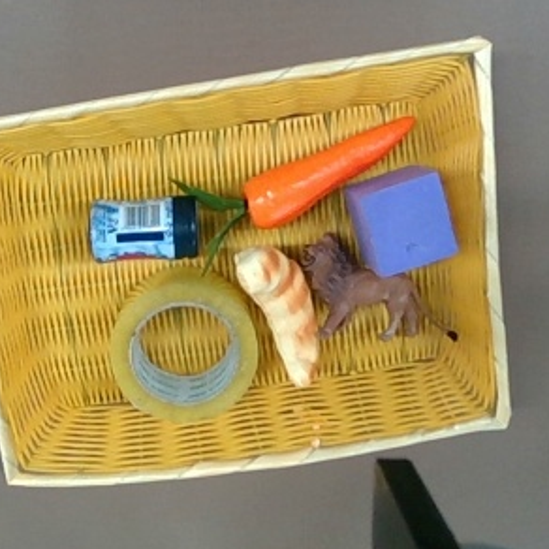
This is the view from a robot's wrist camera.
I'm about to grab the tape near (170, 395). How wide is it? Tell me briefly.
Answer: Edge to edge, the tape near (170, 395) spans 10.8 centimetres.
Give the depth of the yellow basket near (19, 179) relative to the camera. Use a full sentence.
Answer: In camera coordinates, the yellow basket near (19, 179) has a depth of 56.3 centimetres.
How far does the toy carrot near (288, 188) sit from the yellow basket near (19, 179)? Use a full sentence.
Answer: The vector from the yellow basket near (19, 179) to the toy carrot near (288, 188) has a length of 20.7 centimetres.
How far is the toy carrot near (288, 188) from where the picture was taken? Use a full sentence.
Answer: From the viewpoint of this photo, the toy carrot near (288, 188) is 54.1 centimetres away.
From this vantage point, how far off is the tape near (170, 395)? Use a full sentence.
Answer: The range from the camera to the tape near (170, 395) is 55.9 centimetres.
